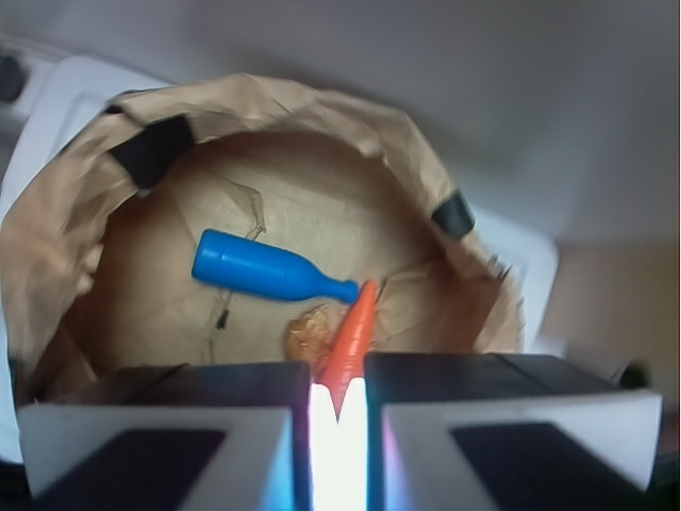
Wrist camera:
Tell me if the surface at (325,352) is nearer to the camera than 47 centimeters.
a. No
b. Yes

b

